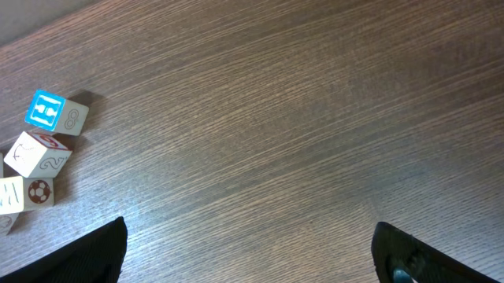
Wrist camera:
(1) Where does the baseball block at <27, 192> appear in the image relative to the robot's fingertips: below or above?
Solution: above
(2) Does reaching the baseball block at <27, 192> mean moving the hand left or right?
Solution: left
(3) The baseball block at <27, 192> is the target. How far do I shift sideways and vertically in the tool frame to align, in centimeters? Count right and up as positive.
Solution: -18.8, -5.7
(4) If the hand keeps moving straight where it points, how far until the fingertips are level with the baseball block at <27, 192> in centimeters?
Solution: 10.2
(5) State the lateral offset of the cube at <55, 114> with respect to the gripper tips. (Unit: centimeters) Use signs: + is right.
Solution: -16.6
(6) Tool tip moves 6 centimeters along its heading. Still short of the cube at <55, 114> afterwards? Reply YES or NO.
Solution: YES
